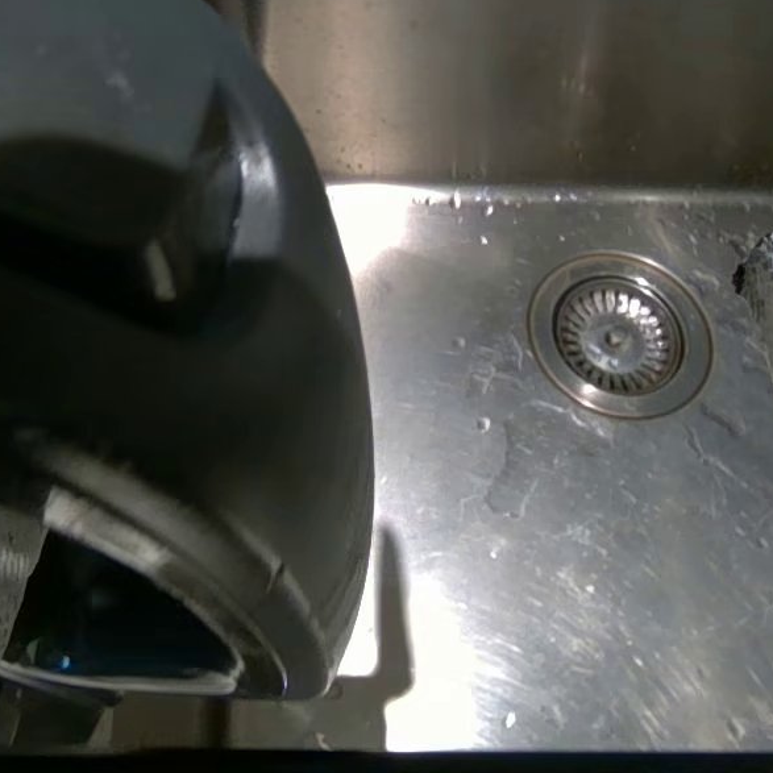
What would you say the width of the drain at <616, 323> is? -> 11.3 centimetres.
